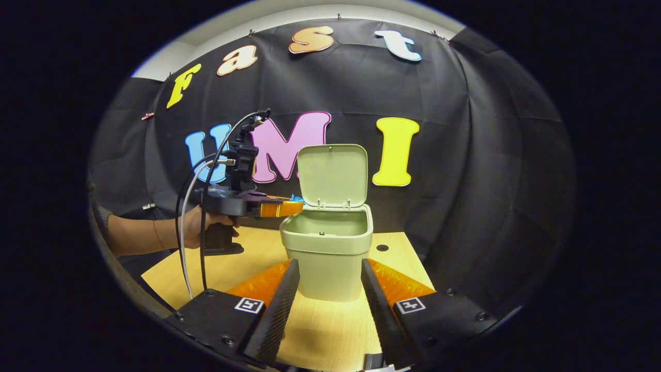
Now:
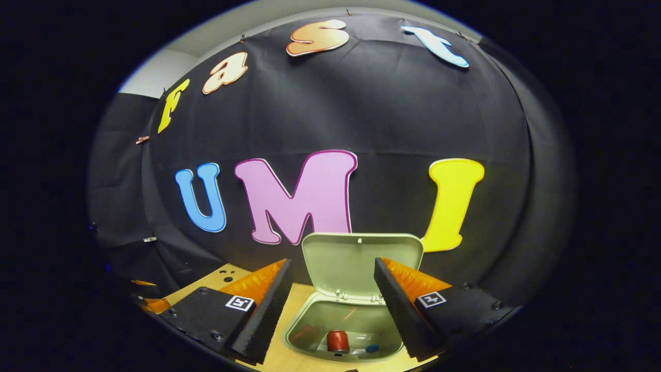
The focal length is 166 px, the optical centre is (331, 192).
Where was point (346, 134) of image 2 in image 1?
[324, 103]
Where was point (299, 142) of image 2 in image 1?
[294, 107]
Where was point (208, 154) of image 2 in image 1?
[221, 117]
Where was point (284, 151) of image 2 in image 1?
[284, 112]
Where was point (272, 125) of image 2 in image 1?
[277, 96]
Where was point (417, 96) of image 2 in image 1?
[372, 81]
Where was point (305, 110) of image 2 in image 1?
[300, 88]
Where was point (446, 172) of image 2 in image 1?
[389, 125]
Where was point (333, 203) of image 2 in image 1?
hidden
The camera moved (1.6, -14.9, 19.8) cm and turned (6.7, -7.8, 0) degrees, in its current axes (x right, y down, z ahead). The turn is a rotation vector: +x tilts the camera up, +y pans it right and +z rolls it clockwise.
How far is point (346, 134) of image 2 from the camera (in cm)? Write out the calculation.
Same point in image 1: (324, 103)
Lens distortion: too large to triangulate
Estimated depth ≈ 33.3 cm
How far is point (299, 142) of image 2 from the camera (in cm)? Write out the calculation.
Same point in image 1: (294, 107)
Lens distortion: too large to triangulate
Estimated depth ≈ 35.8 cm
